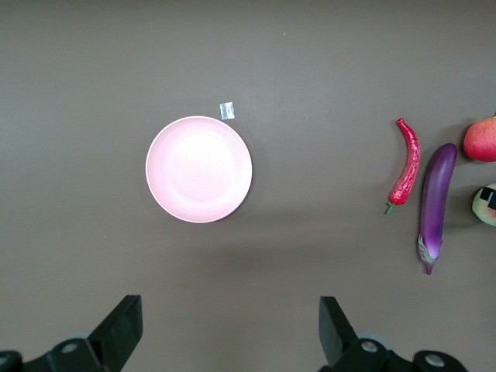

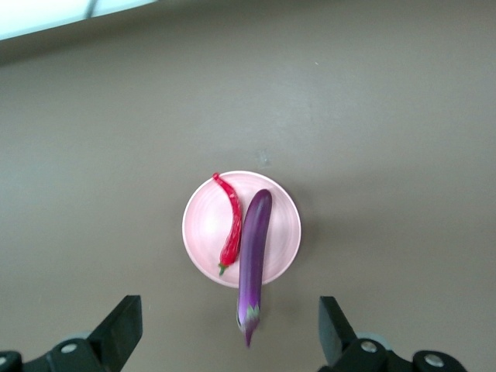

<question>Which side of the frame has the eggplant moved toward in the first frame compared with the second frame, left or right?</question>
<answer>Right.</answer>
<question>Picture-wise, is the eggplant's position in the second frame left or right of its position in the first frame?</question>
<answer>Left.</answer>
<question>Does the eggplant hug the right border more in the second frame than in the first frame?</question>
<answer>No.</answer>
